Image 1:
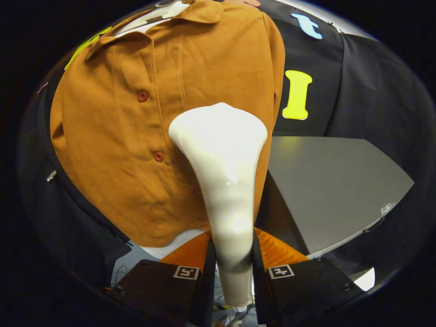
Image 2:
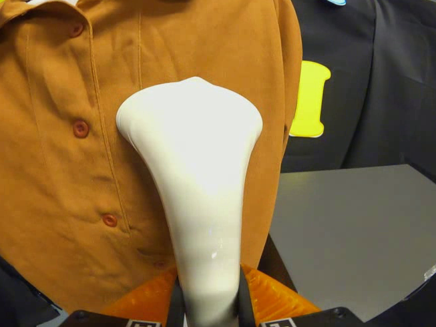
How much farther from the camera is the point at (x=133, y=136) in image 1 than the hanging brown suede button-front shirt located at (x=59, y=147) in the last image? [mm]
32

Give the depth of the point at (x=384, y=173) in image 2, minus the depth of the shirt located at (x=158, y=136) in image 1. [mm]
218

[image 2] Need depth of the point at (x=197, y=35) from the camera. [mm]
145

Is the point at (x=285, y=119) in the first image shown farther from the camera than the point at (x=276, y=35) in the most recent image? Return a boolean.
True

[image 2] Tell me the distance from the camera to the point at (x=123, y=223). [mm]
178

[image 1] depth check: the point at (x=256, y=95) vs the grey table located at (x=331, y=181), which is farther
grey table located at (x=331, y=181)

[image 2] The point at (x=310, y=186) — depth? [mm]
348

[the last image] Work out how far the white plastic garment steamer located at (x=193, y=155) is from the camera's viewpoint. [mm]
121

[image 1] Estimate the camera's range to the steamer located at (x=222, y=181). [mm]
119

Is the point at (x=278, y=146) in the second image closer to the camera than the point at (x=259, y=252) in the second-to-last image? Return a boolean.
False

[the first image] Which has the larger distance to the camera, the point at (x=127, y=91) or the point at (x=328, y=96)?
point at (x=328, y=96)

